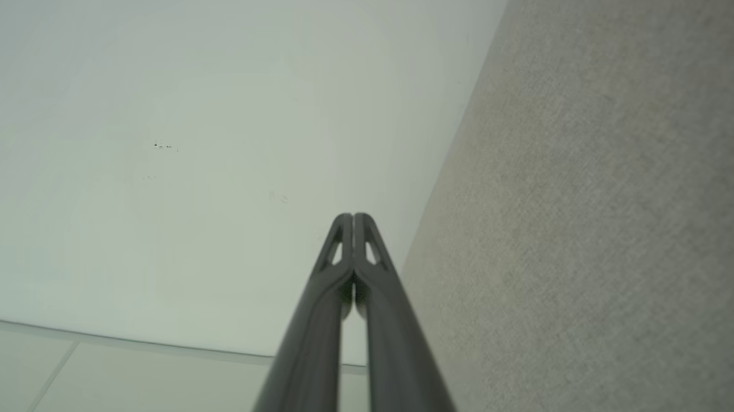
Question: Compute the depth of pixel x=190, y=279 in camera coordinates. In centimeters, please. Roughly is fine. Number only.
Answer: 83

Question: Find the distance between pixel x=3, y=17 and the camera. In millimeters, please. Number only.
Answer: 471

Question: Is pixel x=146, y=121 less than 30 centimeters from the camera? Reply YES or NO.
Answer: NO

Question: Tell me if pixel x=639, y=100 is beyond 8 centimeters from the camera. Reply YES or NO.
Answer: YES

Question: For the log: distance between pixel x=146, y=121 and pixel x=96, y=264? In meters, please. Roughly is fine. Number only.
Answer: 0.50

